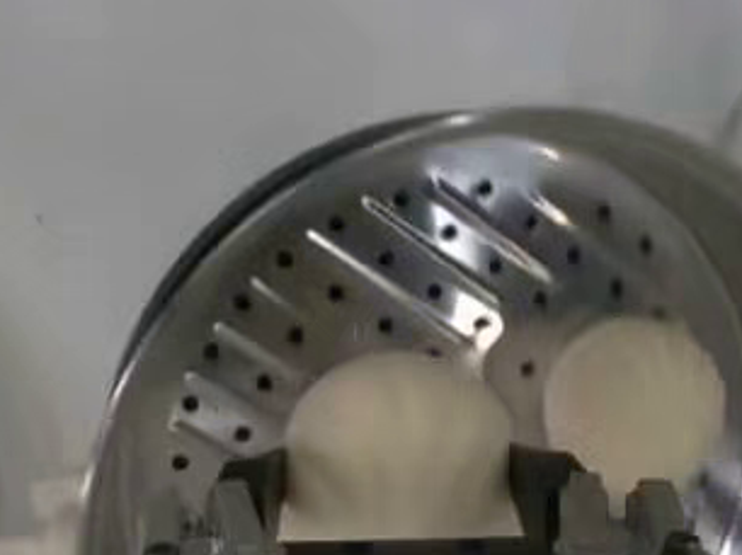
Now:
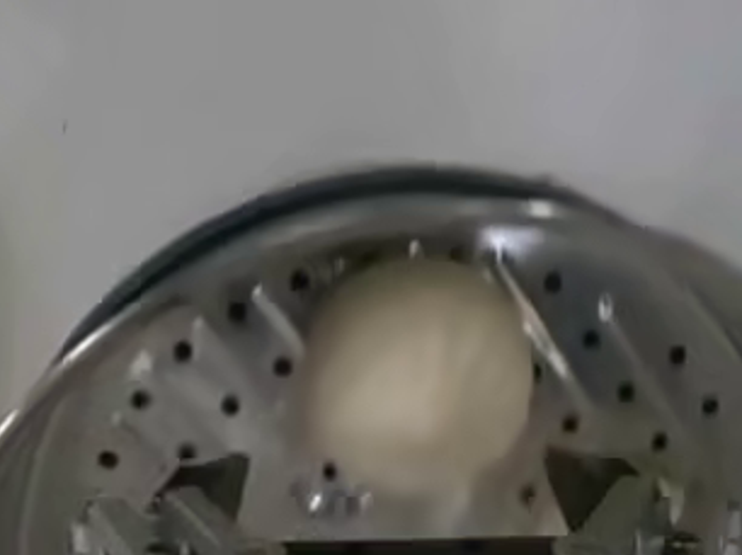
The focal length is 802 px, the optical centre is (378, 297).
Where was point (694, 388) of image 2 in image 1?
[628, 236]
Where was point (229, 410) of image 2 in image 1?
[264, 390]
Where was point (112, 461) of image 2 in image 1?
[183, 462]
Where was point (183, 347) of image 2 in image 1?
[210, 348]
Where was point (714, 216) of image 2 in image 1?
[610, 98]
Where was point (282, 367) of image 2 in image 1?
[296, 336]
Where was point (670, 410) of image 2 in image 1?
[615, 259]
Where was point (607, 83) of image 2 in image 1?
[480, 18]
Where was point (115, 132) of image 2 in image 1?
[81, 205]
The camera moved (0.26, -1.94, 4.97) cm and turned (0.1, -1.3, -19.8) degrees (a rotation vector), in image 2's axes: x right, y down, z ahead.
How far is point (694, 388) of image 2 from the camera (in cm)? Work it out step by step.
In image 1: (628, 236)
Lens distortion: small
With the camera's turn undone = (628, 236) rotated by (-0.1, 1.3, 19.8) degrees = (653, 329)
Disparity in y = 329 − 388 = -59 px
Pixels from centre = 329 − 297 = 32 px
Depth = (focal length × move down − pixels from centre × move ahead) ÷ disparity = (802 × (-1.94) − 32 × 4.97) ÷ (-59) = (-1555.88 − 159.04) ÷ (-59) = -1714.92 ÷ (-59) = 29.1 cm
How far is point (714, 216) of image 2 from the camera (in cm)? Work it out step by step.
In image 1: (610, 98)
Lens distortion: small
With the camera's turn undone = (610, 98) rotated by (-0.1, 1.3, 19.8) degrees = (683, 192)
Disparity in x = 683 − 714 = -31 px
Pixels from centre = 683 − 378 = 305 px
Depth = (focal length × move right − pixels from centre × move ahead) ÷ disparity = (802 × 0.26 − 305 × 4.97) ÷ (-31) = (208.52 − 1515.85) ÷ (-31) = -1307.33 ÷ (-31) = 42.2 cm
